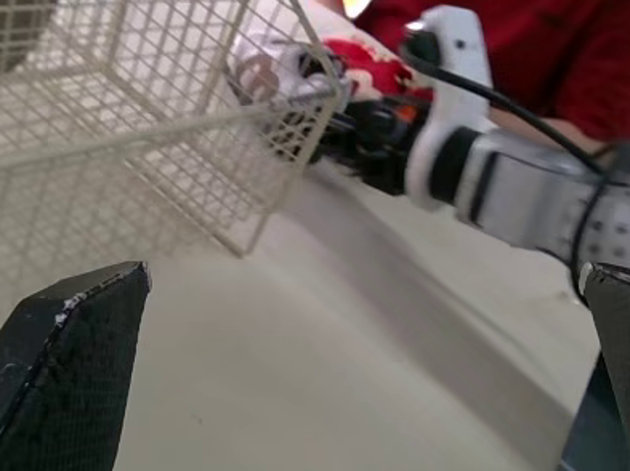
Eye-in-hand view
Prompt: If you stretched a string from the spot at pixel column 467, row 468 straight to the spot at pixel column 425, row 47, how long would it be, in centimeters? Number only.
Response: 22.4

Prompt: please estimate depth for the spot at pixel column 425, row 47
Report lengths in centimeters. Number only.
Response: 35.8

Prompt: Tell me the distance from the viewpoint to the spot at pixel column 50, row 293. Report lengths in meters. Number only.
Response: 0.079

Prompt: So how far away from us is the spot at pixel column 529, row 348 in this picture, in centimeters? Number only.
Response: 38.9

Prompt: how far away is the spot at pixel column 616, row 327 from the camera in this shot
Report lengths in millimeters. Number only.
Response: 93

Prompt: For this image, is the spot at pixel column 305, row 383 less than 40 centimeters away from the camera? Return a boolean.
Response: true

